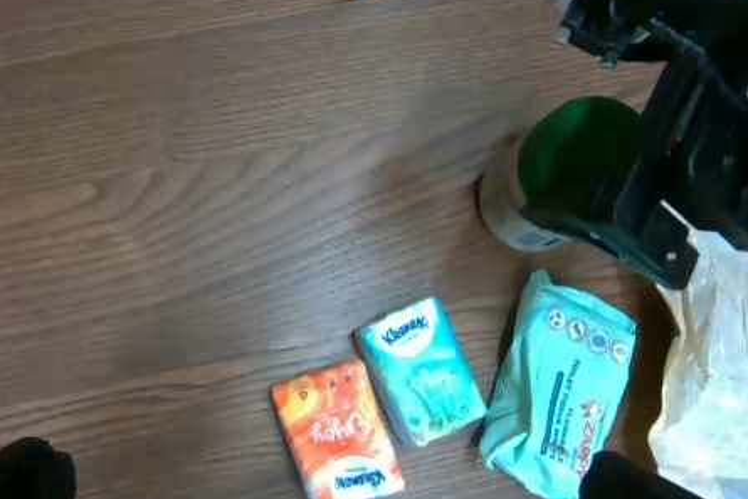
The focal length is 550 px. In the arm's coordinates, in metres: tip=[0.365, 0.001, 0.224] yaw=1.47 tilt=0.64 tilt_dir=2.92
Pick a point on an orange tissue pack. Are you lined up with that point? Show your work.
Orange tissue pack: at (326, 404)
Spot straight below the gripper: (290, 408)
Error right in the image ≈ 0.020 m
Error up in the image ≈ 0.003 m
Image right, in the arm's axes = (cos(yaw), sin(yaw)) = (cos(1.47), sin(1.47)) = (0.101, 0.995)
Image up, in the arm's axes = (-sin(yaw), cos(yaw)) = (-0.995, 0.101)
Move = error right × image right + error up × image up = 0.020 × (0.101, 0.995) + 0.003 × (-0.995, 0.101) = (-0.001, 0.020) m
Target = tip + move = (0.365, 0.001) + (-0.001, 0.020) = (0.364, 0.021) m
Distance to move = √((-0.001)² + 0.020²) = 0.02002 m
Lined up (within 0.02 m)? 0.02002 ≥ 0.02, so no
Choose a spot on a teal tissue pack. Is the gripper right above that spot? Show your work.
Teal tissue pack: at (409, 345)
Spot straight below the gripper: (290, 408)
Error right in the image ≈ 0.065 m
Error up in the image ≈ 0.035 m
Image right, in the arm's axes = (cos(yaw), sin(yaw)) = (cos(1.47), sin(1.47)) = (0.101, 0.995)
Image up, in the arm's axes = (-sin(yaw), cos(yaw)) = (-0.995, 0.101)
Move = error right × image right + error up × image up = 0.065 × (0.101, 0.995) + 0.035 × (-0.995, 0.101) = (-0.028, 0.068) m
Target = tip + move = (0.365, 0.001) + (-0.028, 0.068) = (0.337, 0.069) m
Distance to move = √((-0.028)² + 0.068²) = 0.074 m
Lined up (within 0.02 m)? 0.074 ≥ 0.02, so no
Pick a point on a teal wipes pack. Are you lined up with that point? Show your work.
Teal wipes pack: at (562, 378)
Spot straight below the gripper: (290, 408)
Error right in the image ≈ 0.156 m
Error up in the image ≈ 0.017 m
Image right, in the arm's axes = (cos(yaw), sin(yaw)) = (cos(1.47), sin(1.47)) = (0.101, 0.995)
Image up, in the arm's axes = (-sin(yaw), cos(yaw)) = (-0.995, 0.101)
Move = error right × image right + error up × image up = 0.156 × (0.101, 0.995) + 0.017 × (-0.995, 0.101) = (-0.001, 0.157) m
Target = tip + move = (0.365, 0.001) + (-0.001, 0.157) = (0.364, 0.158) m
Distance to move = √((-0.001)² + 0.157²) = 0.157 m
Lined up (within 0.02 m)? 0.157 ≥ 0.02, so no
